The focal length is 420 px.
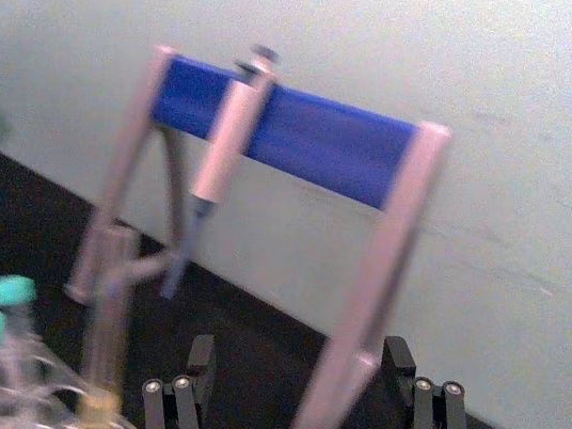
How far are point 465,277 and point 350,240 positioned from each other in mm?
124

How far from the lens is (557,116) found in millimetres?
358

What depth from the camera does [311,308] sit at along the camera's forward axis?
514mm

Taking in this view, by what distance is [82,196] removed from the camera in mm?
693

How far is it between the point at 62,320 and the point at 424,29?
0.453m

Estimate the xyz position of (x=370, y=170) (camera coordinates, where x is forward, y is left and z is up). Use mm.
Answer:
(321, -65, 34)

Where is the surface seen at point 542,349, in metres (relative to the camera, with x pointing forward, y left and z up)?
(0.395, -0.242, -0.127)

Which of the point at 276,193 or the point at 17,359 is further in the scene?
the point at 276,193

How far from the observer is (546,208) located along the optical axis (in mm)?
374

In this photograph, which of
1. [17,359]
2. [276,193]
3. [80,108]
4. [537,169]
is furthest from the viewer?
[80,108]

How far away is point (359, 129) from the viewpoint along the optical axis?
328 mm

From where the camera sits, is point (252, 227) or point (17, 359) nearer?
point (17, 359)

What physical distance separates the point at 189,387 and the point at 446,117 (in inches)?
14.02

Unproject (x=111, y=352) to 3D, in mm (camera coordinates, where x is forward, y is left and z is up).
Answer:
(230, 96, -76)

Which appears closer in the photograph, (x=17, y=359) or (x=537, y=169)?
(x=17, y=359)

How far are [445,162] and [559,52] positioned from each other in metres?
0.126

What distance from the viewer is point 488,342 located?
0.418m

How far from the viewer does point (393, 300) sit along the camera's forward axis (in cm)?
41.5

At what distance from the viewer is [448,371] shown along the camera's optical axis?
1.450ft

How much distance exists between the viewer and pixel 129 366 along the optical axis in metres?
0.386

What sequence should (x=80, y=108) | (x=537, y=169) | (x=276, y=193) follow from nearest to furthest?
(x=537, y=169)
(x=276, y=193)
(x=80, y=108)

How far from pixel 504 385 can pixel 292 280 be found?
25.0 centimetres

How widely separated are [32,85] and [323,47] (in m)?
0.541
